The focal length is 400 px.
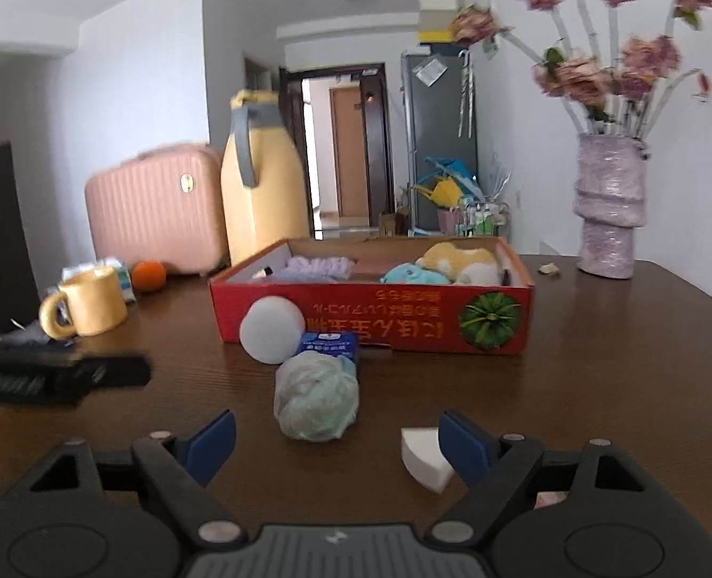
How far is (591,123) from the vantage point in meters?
0.522

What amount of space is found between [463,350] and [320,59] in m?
4.968

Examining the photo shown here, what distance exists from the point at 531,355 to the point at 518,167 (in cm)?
178.1

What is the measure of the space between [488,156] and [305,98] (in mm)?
3134

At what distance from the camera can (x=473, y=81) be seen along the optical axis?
9.025 ft

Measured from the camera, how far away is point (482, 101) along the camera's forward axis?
2.560 m

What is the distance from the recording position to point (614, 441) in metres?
0.231

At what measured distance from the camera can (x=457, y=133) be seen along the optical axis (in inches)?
116.12

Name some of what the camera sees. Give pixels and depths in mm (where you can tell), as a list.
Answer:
- pale green mesh bath pouf [316, 398]
- white wedge-shaped sponge [419, 457]: 221 mm
- blue packet [328, 344]
- red cardboard box [389, 317]: 375 mm
- white foam ball [269, 329]: 361 mm

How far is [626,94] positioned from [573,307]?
0.336 meters

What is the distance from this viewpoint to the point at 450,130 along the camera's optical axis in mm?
2955

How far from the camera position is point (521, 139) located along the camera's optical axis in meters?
1.772

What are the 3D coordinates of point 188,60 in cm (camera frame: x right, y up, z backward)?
(-124.6, 178.2, -247.5)

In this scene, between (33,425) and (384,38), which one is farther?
(384,38)

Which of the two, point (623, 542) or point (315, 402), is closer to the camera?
point (623, 542)

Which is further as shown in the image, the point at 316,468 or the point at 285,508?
the point at 316,468

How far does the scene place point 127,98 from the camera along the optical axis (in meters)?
2.593

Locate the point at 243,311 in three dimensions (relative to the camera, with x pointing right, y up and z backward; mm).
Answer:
(-118, -23, -405)
